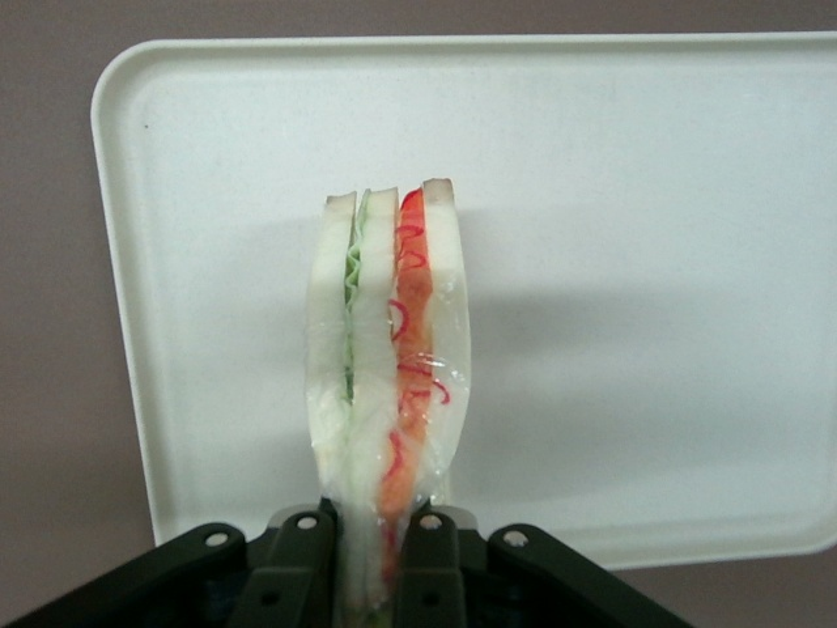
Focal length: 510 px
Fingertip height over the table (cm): 10
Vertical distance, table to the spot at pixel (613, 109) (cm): 0
